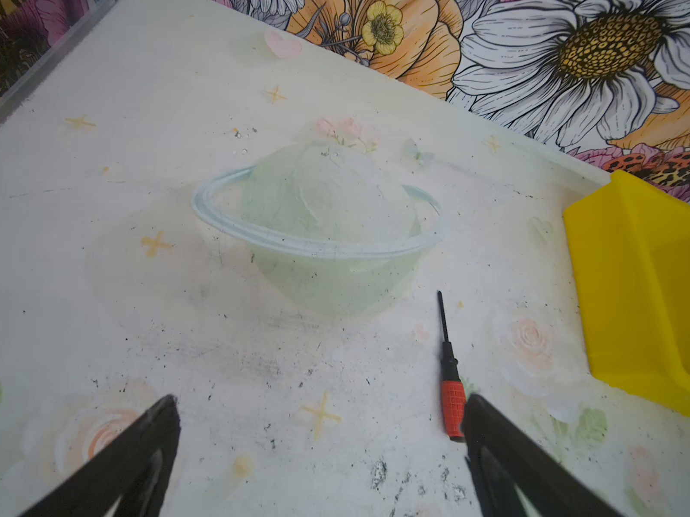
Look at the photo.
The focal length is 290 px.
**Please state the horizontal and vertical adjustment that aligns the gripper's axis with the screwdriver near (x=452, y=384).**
11.3 cm to the right, 12.1 cm down

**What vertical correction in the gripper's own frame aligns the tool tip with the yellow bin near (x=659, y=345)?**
10.2 cm down

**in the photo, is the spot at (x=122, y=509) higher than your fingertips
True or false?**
false

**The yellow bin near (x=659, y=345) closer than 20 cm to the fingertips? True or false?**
false

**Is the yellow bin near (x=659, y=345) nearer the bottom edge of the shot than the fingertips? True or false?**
false

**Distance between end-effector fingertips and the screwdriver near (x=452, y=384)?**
19.9 cm

